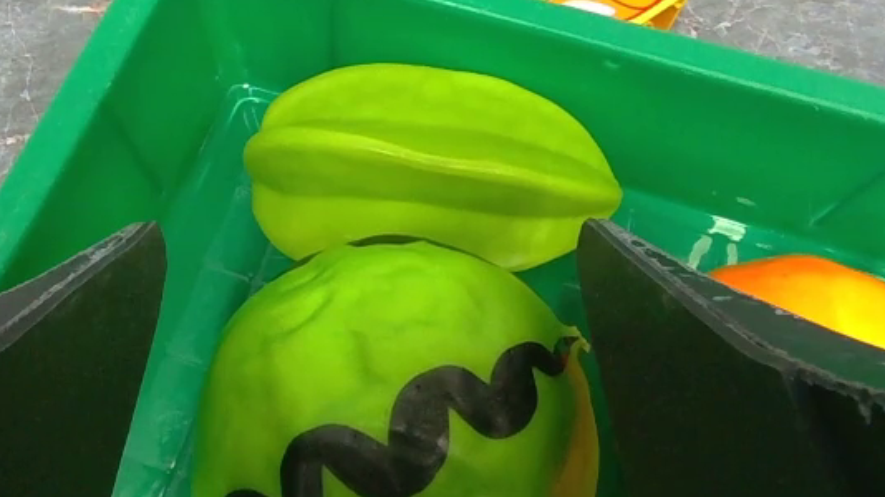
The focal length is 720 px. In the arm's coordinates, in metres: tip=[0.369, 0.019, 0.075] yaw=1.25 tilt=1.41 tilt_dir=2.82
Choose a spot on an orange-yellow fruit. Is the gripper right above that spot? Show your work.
Orange-yellow fruit: pixel (816, 289)
Spot straight below the gripper: (371, 240)
Gap right in the image: about 0.093 m
Gap up in the image: about -0.009 m
Image right, in the arm's axes = (cos(yaw), sin(yaw)) = (cos(1.25), sin(1.25)) = (0.315, 0.949)
Image up, in the arm's axes = (-sin(yaw), cos(yaw)) = (-0.949, 0.315)
Move = gap right * image right + gap up * image up = 0.093 * (0.315, 0.949) + (-0.009) * (-0.949, 0.315) = (0.038, 0.085) m
New position = tip + move = (0.369, 0.019) + (0.038, 0.085) = (0.407, 0.104) m
Length of the move = sqrt(0.038^2 + 0.085^2) = 0.093 m
Lined up (within 0.02 m)? 0.093 >= 0.02, so no
